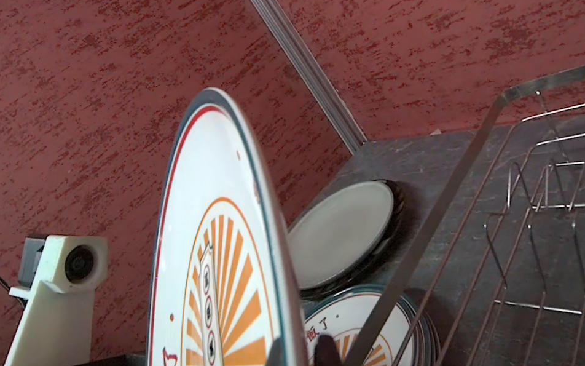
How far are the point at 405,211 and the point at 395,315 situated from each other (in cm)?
21.4

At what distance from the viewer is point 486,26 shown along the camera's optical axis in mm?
547

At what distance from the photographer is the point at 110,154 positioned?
73.0 centimetres

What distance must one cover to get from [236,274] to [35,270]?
18.0cm

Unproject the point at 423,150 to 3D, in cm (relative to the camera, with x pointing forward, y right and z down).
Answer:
(70.6, 22.5, -5.6)

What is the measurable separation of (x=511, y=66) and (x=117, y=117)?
645 millimetres

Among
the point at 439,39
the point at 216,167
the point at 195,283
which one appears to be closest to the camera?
the point at 216,167

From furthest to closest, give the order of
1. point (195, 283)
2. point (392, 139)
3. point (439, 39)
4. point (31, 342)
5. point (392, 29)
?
point (392, 139)
point (392, 29)
point (439, 39)
point (31, 342)
point (195, 283)

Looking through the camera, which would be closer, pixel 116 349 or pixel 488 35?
pixel 488 35

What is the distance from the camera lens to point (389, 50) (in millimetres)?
706

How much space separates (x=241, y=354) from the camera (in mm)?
140

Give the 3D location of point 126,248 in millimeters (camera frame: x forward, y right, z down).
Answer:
(746, -289, 102)

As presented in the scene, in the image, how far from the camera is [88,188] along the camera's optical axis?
715 millimetres

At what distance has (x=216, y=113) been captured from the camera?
5.89 inches

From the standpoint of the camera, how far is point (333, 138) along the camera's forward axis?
946 millimetres

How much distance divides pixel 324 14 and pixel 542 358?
2.037 feet

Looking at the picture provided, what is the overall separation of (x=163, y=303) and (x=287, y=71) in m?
0.73

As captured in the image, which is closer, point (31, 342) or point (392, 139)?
point (31, 342)

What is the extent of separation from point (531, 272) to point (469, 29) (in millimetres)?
333

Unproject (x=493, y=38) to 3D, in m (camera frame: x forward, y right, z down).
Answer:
(0.552, 0.280, -0.190)

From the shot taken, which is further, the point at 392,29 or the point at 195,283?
the point at 392,29

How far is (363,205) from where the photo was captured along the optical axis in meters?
0.65

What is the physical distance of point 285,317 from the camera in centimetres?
8.0
